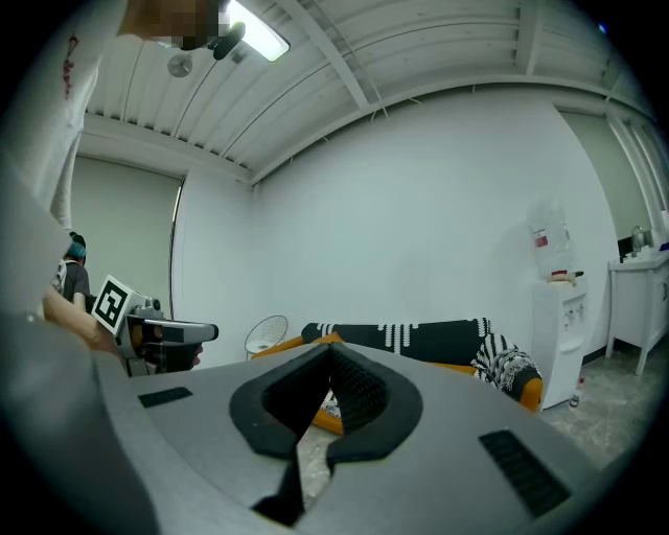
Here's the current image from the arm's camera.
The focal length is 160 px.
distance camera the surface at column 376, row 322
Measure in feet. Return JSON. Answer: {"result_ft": 4.1}
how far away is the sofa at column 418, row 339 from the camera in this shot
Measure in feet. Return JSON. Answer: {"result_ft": 3.3}
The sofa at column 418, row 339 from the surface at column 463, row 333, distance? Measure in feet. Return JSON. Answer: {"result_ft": 1.0}
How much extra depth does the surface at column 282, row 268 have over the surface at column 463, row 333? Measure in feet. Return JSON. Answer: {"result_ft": 3.3}
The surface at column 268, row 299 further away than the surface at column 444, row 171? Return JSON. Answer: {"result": true}
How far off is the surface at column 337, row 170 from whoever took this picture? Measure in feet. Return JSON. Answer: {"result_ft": 5.1}
